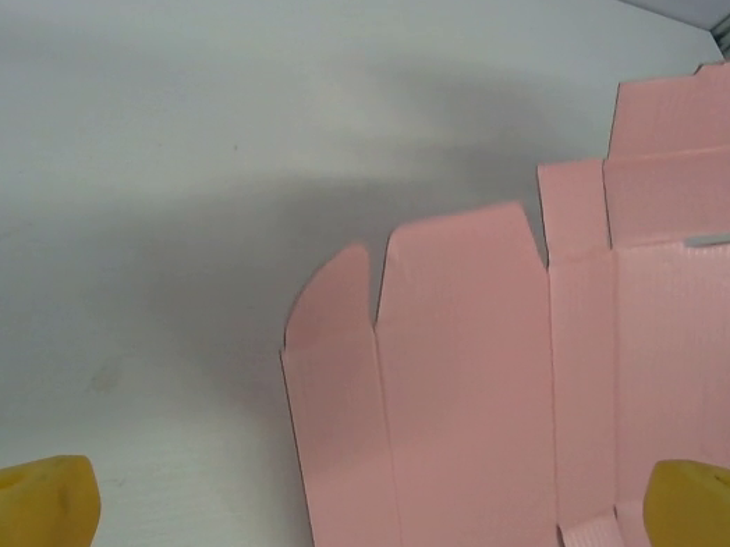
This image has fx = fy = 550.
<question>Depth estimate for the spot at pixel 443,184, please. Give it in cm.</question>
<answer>37.3 centimetres</answer>
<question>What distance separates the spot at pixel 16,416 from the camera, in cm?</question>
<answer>21.0 centimetres</answer>
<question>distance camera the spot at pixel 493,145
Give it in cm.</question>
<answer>41.5 centimetres</answer>
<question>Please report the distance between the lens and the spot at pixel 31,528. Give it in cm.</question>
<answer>7.7 centimetres</answer>
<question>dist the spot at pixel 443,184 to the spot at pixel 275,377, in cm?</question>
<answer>18.3 centimetres</answer>
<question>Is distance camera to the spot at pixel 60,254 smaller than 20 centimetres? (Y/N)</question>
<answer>N</answer>
